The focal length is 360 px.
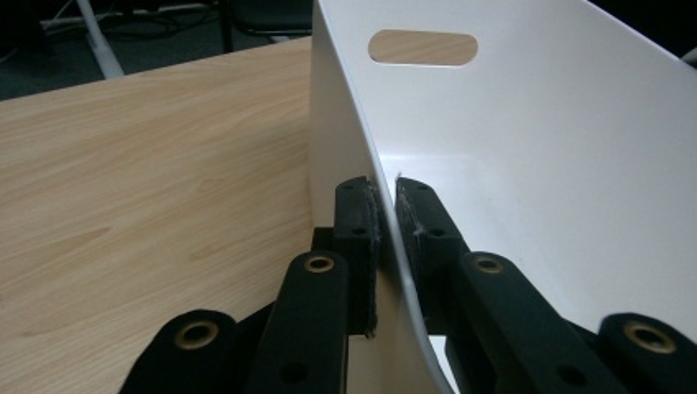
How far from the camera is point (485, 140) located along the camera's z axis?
0.993 feet

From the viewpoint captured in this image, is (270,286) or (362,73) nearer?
(270,286)

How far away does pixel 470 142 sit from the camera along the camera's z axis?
306mm

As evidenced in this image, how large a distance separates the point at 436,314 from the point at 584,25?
0.811 ft

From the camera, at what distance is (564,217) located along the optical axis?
0.814ft

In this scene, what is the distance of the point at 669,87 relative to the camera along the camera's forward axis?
191 mm

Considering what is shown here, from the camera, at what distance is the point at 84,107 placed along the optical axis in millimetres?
329

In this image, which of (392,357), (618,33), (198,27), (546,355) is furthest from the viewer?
(198,27)

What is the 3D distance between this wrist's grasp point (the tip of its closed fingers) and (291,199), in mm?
175

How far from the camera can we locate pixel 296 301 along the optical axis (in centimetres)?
6.2

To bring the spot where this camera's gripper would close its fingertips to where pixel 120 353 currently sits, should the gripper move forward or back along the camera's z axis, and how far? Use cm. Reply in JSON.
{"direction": "forward", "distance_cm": 7.7}

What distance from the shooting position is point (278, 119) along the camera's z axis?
34.9cm

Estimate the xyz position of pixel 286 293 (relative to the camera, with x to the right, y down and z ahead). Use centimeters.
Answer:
(-1.1, 1.7, 6.4)

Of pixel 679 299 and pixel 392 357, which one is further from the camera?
pixel 679 299

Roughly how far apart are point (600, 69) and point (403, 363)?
0.238 metres

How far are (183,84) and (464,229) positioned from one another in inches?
12.40

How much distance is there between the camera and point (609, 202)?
22.1cm

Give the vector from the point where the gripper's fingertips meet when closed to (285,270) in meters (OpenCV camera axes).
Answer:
(-0.051, 0.041, 0.123)

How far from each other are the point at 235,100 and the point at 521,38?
0.864ft

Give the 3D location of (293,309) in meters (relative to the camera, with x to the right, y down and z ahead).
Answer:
(-0.009, 0.019, 0.060)

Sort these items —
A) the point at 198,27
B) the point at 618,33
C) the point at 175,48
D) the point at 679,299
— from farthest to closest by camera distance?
the point at 198,27 > the point at 175,48 > the point at 618,33 > the point at 679,299

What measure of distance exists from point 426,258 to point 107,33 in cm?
207.3

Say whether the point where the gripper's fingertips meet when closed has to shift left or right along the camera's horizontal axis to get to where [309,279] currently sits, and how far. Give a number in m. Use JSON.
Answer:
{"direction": "left", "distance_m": 0.017}

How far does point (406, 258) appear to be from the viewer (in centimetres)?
8.0

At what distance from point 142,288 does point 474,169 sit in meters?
0.262

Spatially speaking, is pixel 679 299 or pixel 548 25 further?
pixel 548 25

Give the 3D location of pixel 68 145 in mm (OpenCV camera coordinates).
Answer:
(-233, -44, 294)
